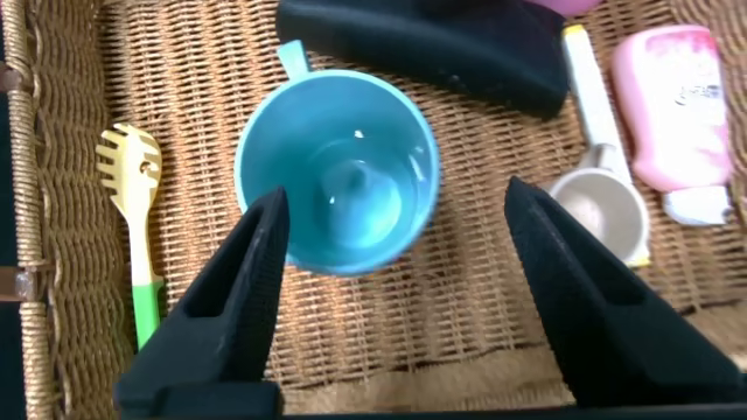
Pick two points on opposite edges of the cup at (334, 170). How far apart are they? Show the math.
Physical span ≈ 7.9 cm
Edges: (243, 130), (432, 214)
Span in pixels = √((432 - 243)² + (214 - 130)²) = 207 px
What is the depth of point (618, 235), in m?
0.20
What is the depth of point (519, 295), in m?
0.23
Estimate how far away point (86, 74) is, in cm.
23.6
